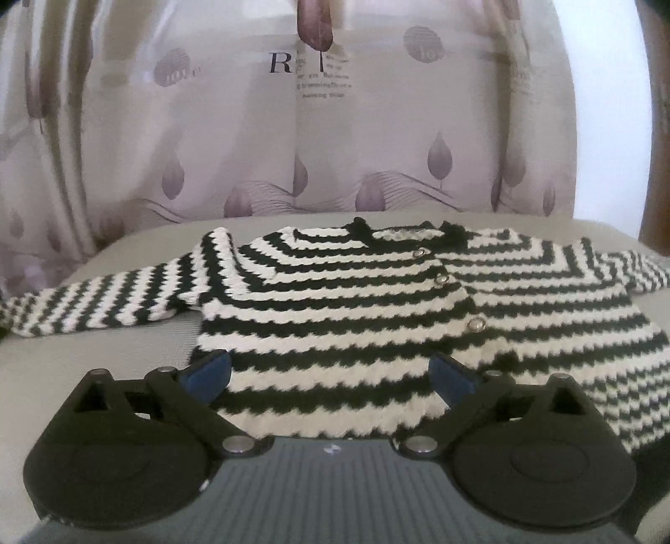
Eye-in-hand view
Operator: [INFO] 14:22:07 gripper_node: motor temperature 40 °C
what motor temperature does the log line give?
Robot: the log line gives a motor temperature of 40 °C.
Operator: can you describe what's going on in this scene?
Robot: a striped knitted cardigan is spread out on a pale flat surface, with its sleeves stretched to the sides. behind it hangs a pale curtain with a leaf-like print, and a dark gripper shows at the bottom of the view.
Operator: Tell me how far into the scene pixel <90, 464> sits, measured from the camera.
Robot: 0.042 m
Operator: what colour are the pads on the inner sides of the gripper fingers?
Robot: dark blue
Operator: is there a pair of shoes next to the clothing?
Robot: no, there aren't any shoes in view.
